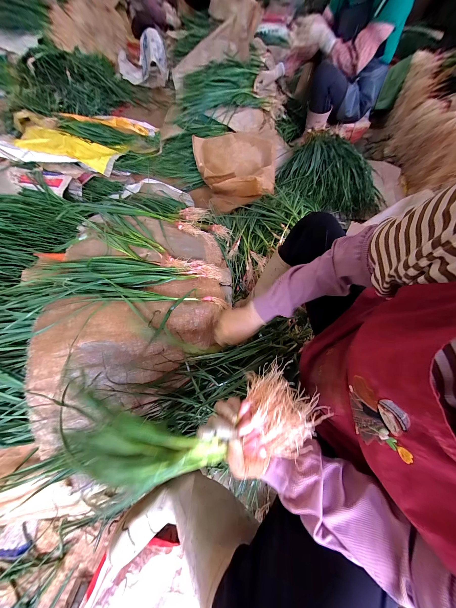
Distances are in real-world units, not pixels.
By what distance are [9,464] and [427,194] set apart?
5.760ft

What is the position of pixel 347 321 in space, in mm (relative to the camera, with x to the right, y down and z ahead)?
(258, 37, 418)

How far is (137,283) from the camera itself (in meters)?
0.594

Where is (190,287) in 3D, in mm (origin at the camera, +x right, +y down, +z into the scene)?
(-116, -50, 611)

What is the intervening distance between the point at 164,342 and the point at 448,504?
0.509 meters

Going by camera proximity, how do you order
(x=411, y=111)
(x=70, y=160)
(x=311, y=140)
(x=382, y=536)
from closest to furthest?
(x=382, y=536) < (x=70, y=160) < (x=311, y=140) < (x=411, y=111)

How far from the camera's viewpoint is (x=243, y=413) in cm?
27.8

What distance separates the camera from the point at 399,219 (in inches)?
9.68

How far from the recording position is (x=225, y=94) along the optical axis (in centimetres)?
138.2

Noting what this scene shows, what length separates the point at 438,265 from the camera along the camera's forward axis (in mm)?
185

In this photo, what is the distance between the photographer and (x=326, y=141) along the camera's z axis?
1203mm

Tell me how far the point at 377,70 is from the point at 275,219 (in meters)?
1.678

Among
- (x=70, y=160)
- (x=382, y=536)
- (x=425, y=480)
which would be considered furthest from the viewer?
(x=70, y=160)

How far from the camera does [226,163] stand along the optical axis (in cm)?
120.1

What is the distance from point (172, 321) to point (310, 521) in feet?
1.490

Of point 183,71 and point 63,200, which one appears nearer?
point 63,200

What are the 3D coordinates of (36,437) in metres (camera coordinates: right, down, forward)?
(-0.445, 0.309, 0.452)

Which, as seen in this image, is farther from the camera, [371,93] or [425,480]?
[371,93]

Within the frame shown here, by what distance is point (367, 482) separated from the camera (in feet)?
0.865

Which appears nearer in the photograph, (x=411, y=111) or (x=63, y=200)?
(x=63, y=200)

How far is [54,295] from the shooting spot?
1.864 ft

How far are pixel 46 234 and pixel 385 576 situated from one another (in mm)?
1294

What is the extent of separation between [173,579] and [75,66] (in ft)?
9.612
